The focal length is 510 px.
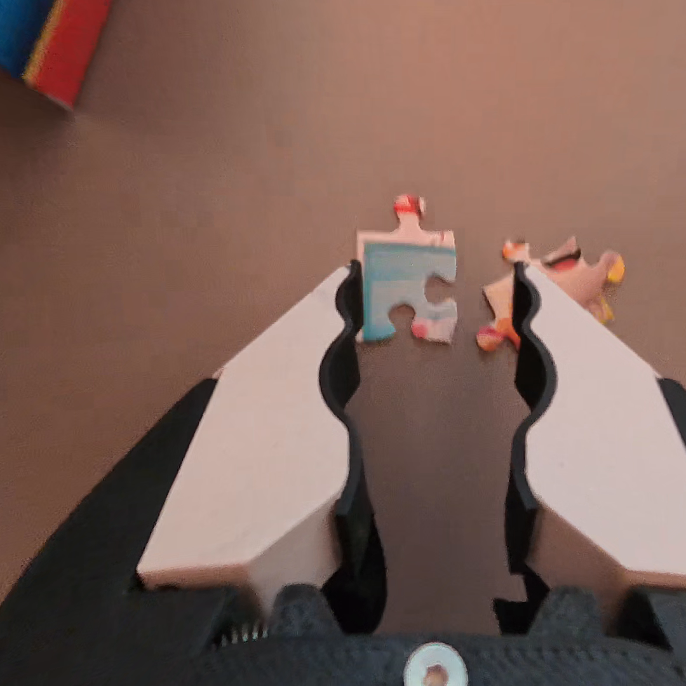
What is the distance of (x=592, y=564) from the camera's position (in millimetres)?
60

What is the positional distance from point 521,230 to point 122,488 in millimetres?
142

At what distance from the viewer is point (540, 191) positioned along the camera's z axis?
6.63 inches

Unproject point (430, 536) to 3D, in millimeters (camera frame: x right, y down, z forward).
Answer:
(33, 69, 183)

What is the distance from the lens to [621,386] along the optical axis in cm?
8.3

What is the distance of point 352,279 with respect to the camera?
0.13m

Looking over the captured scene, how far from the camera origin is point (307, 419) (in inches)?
3.42

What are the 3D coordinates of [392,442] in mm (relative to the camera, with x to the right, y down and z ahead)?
(19, 35, 181)

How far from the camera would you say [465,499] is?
181mm

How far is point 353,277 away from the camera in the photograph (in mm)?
126

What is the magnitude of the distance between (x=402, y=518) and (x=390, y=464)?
2.0 cm

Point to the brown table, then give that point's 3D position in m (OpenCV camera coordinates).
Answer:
(258, 142), at (-0.026, -0.066, 0.175)

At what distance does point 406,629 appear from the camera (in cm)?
18.7
